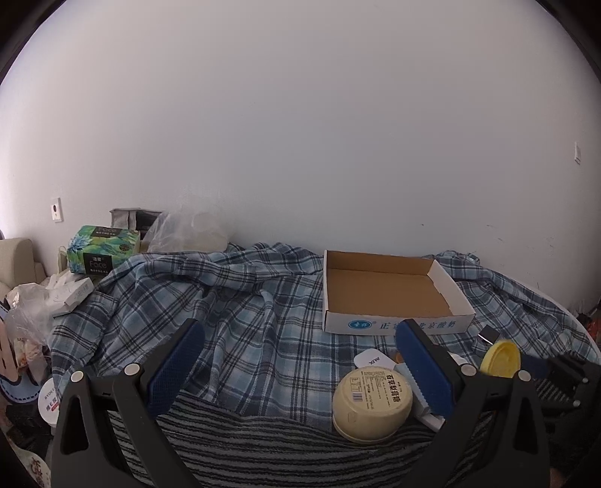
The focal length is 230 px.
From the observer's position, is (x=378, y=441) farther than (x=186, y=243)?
No

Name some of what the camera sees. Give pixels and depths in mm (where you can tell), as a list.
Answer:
- clear plastic bag (188, 233)
- green tissue pack (101, 255): 271 mm

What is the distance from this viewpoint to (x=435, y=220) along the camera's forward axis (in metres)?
0.502

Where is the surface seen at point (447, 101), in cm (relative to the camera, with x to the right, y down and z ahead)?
(37.4, -38.6, 40.0)

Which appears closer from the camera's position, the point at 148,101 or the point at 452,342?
the point at 452,342

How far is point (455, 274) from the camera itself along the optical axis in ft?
1.372

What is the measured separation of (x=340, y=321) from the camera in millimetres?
277

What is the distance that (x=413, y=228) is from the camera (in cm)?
50.8

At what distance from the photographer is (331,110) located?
0.424 metres

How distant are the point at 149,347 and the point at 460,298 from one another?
46.0cm

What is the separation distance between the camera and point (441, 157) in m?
0.452

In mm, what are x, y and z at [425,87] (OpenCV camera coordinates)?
(305, -404, 392)

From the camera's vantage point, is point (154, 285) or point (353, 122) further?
point (353, 122)

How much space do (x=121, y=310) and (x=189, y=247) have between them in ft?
0.584

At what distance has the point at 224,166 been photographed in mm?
458

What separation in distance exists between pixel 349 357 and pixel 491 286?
1.261 ft

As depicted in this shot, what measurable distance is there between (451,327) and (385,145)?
1.280ft

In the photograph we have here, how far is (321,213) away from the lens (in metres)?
0.496
